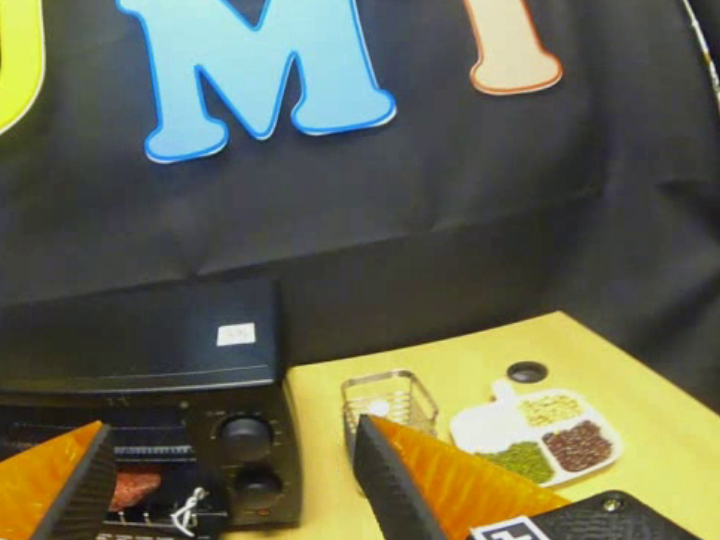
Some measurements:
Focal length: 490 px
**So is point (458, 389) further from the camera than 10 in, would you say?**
yes

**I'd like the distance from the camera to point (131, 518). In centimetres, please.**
31.8 cm

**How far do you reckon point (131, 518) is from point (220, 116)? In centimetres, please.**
53.5 cm

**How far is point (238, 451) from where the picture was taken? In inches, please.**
12.2 in

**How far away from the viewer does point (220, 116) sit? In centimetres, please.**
57.3 cm

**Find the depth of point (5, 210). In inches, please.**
21.6 in

